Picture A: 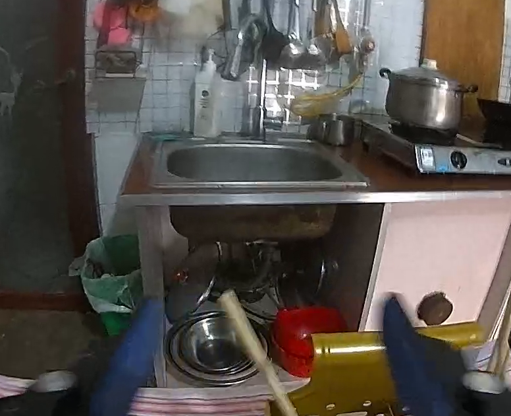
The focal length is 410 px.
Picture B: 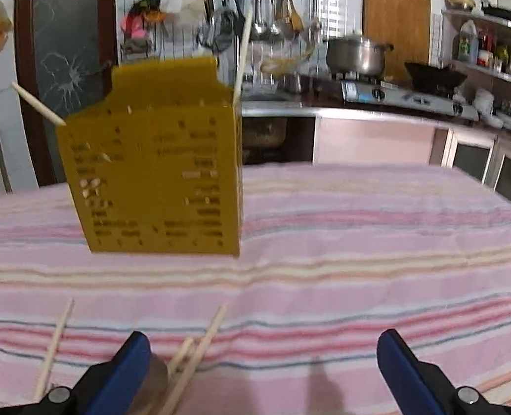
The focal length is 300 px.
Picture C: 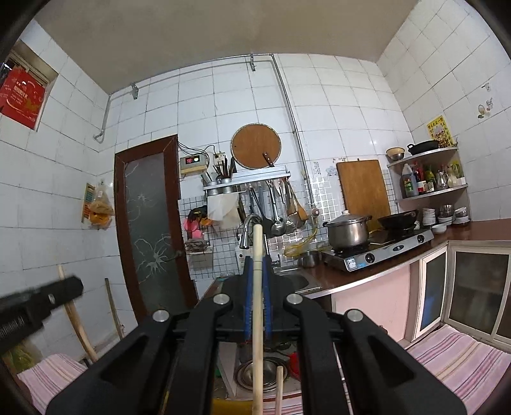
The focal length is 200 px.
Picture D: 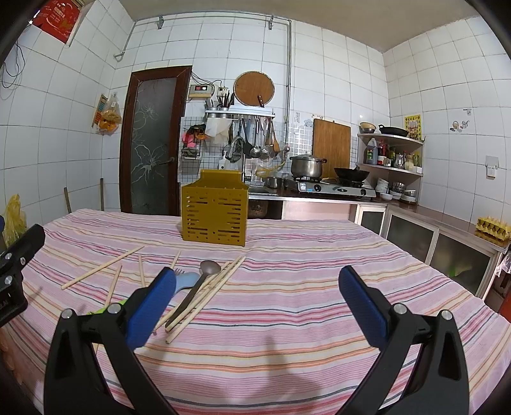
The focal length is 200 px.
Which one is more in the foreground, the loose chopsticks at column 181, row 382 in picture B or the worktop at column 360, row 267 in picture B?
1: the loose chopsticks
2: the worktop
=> 1
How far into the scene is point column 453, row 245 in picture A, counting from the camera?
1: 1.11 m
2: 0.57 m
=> 1
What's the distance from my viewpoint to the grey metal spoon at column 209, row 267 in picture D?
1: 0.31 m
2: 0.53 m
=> 1
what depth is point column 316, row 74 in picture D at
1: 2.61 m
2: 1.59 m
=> 2
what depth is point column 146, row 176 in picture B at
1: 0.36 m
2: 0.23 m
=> 2
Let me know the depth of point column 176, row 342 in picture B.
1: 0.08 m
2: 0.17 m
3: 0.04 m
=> 2
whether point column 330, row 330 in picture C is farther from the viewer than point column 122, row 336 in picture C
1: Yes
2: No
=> 2
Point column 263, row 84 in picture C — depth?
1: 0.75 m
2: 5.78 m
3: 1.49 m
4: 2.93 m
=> 3
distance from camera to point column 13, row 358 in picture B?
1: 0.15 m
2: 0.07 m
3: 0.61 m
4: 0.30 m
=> 1
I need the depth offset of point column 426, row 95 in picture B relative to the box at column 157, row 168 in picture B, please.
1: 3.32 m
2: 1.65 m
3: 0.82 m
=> 3
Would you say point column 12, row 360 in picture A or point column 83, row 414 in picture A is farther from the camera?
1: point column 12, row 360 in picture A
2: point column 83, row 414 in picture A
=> 1
